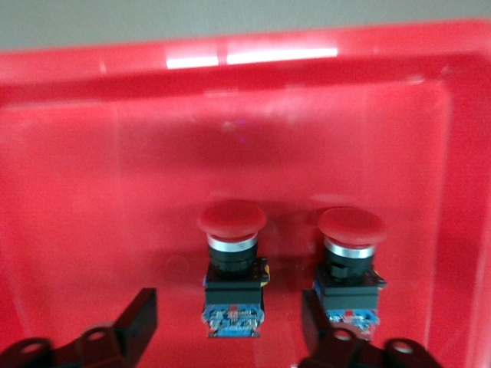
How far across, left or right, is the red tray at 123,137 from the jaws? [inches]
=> left: 2.5 inches
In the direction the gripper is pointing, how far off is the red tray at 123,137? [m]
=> 0.020 meters
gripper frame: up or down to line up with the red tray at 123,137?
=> up
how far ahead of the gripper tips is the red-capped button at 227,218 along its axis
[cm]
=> 1.3 centimeters
